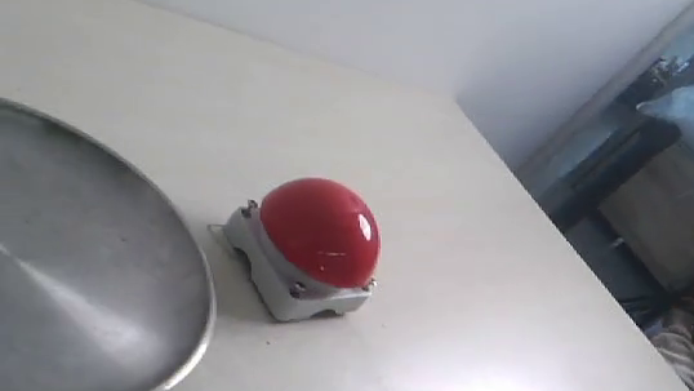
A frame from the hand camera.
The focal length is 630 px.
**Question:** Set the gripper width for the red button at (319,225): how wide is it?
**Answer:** Probably around 8.6 cm.

